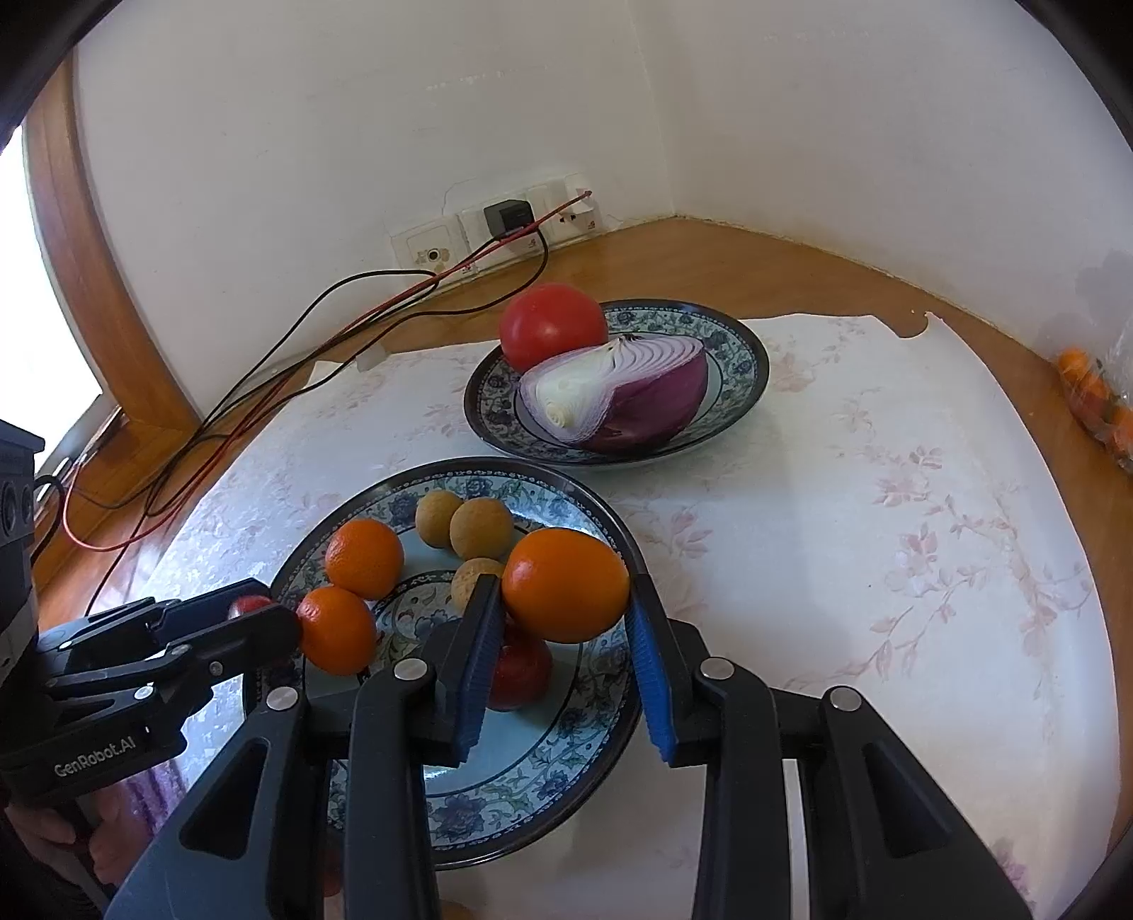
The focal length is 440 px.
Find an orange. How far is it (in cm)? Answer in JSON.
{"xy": [566, 583], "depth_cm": 10.4}
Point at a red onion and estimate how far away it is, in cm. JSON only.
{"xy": [624, 395], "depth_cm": 15.7}
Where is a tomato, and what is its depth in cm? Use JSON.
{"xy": [553, 326], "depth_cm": 23.4}
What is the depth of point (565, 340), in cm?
23.4
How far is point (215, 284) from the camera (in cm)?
35.2
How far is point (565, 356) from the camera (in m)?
0.202
